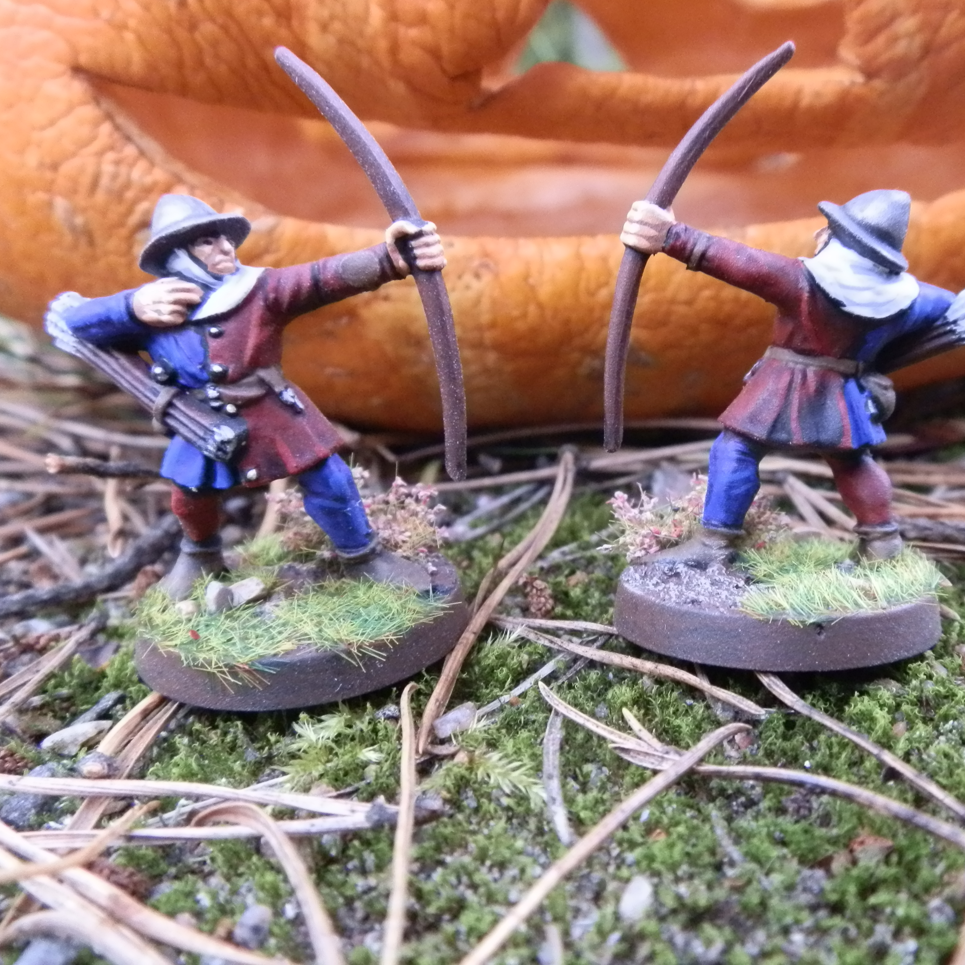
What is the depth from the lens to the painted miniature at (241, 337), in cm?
7.8
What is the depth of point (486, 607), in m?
0.092
